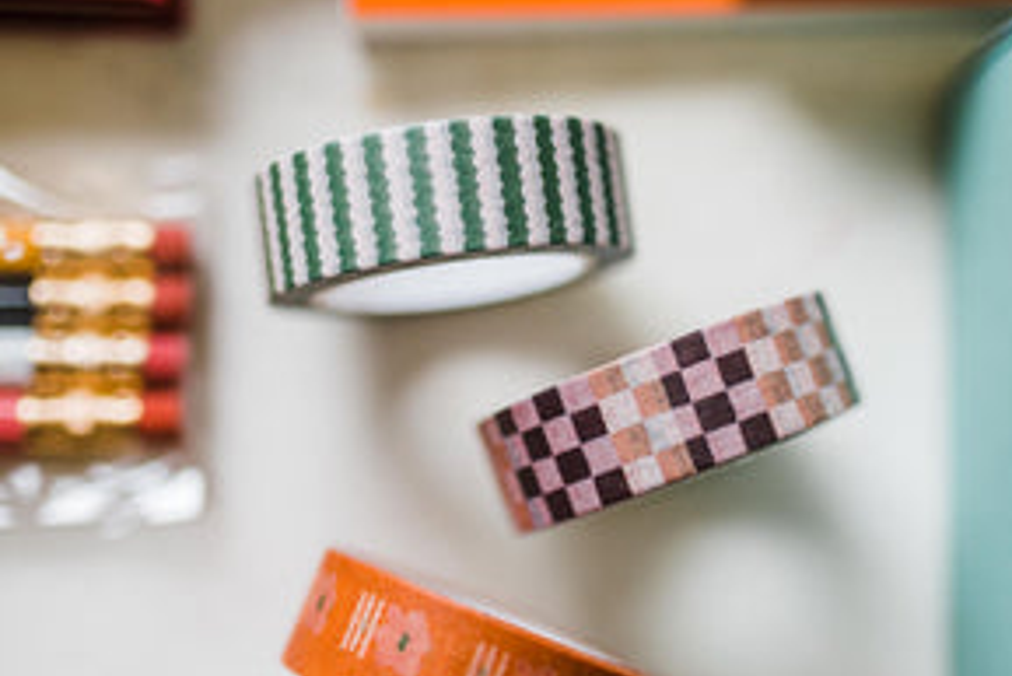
**Question:** What is the longest measurement of the green striped washi tape roll @ (442, 215)?
a: 5 cm b: 2 cm c: 3 cm d: 1 cm
**Answer:** a: 5 cm

